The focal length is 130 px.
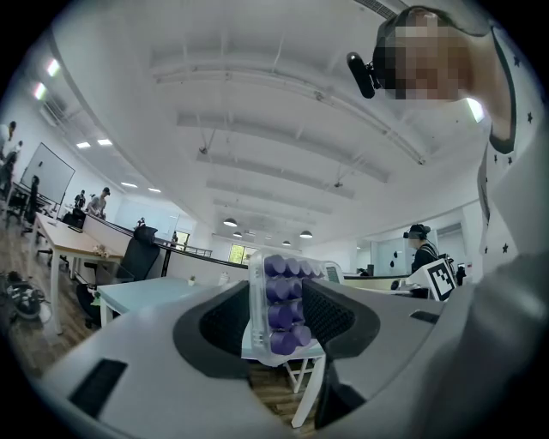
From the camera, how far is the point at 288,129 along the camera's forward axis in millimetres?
2372

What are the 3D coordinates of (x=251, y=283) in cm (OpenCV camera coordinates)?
(-1.8, 5.3, 9.5)

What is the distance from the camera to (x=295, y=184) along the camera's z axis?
13.420 feet

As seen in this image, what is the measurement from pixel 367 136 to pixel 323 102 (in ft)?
4.15

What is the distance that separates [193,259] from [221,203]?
4.79 metres

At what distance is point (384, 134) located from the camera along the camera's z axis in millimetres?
1686

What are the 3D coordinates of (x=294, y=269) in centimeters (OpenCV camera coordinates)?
(1.8, 4.8, 11.1)

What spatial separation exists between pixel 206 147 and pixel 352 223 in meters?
4.92

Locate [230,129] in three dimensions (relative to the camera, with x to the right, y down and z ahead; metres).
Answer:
(-0.903, -1.788, 2.303)

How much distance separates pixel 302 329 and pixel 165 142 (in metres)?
3.48

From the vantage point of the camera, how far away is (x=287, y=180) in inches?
153.88

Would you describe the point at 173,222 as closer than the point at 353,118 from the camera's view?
No

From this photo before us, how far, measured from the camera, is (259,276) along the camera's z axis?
0.10m

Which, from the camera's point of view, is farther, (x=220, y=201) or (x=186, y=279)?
(x=220, y=201)

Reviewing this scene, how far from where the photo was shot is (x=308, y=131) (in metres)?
2.33

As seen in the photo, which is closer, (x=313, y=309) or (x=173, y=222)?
(x=313, y=309)

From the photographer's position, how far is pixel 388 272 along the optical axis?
3586 mm

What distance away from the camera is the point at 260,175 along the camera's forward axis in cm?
392.2

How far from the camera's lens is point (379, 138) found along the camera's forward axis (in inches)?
78.28

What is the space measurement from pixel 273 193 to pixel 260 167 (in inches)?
51.23

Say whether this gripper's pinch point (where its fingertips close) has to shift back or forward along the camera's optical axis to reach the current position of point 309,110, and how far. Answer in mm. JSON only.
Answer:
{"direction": "forward", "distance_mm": 1759}

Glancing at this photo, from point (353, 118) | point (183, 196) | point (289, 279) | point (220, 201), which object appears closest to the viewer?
point (289, 279)

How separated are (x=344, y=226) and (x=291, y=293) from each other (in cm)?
523.8

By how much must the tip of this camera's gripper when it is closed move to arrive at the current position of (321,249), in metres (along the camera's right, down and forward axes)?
(2.111, 1.416, 5.461)

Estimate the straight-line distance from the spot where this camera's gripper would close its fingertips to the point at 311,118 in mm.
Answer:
2774

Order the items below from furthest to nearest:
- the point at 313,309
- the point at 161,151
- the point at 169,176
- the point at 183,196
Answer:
the point at 183,196
the point at 169,176
the point at 161,151
the point at 313,309

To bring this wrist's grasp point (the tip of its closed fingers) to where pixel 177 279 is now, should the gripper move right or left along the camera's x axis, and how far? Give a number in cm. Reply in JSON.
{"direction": "left", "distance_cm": 85.7}
